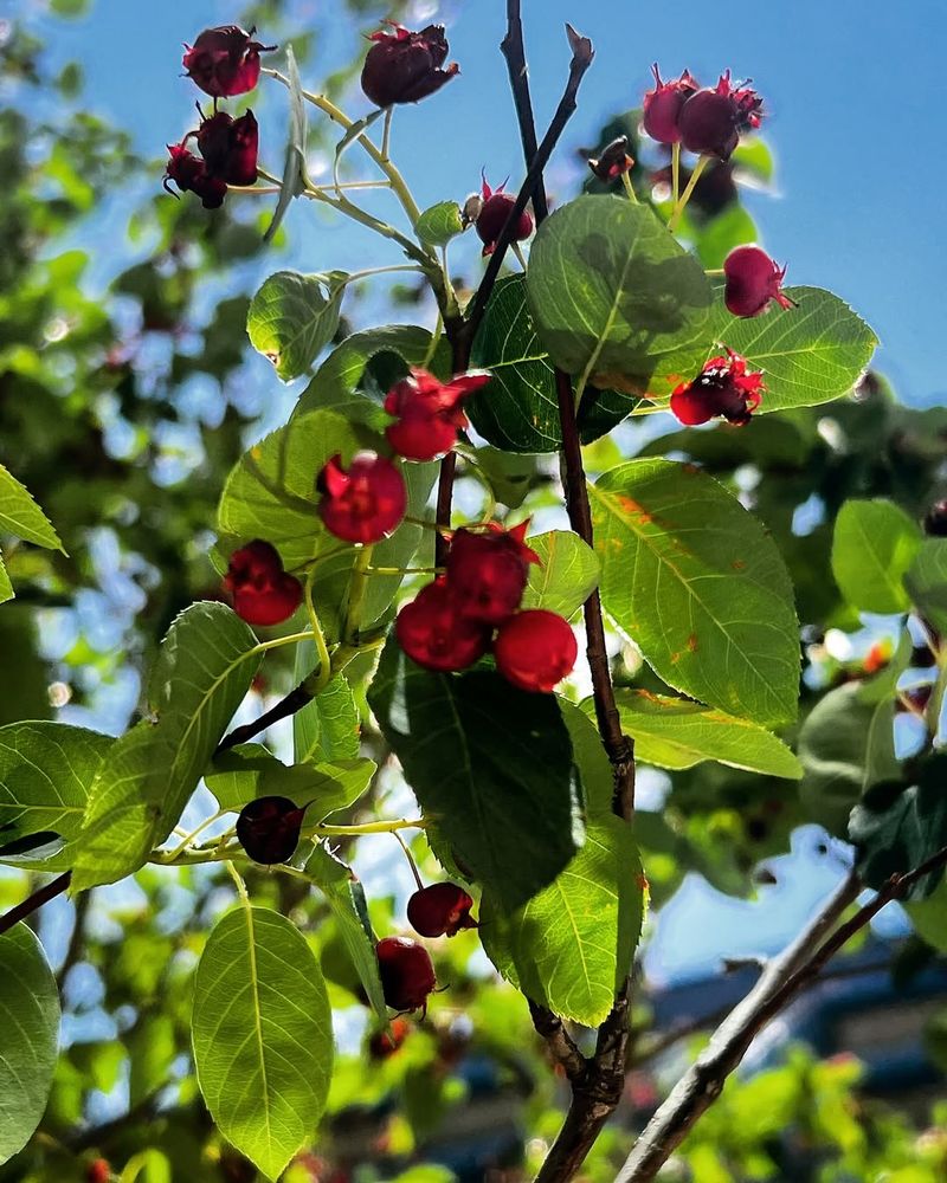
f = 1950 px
object width the red berry near (x=406, y=65)	1.1cm.
the green leaf near (x=167, y=742) ↔ the ripe dark berry near (x=489, y=571) distance	4.0cm.
the ripe dark berry near (x=489, y=571) est. width	1.0cm.
width of the dark red fruit near (x=429, y=413)	0.9cm.
